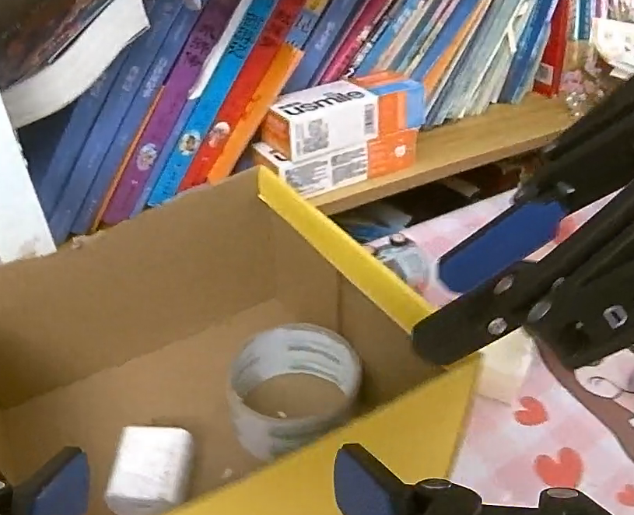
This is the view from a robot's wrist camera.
the surface at 246,5 distance to camera: 44.6 centimetres.
the surface at 570,82 distance to camera: 69.1 centimetres.
the surface at 195,320 distance to camera: 43.0 centimetres.
the surface at 288,146 distance to camera: 46.9 centimetres.
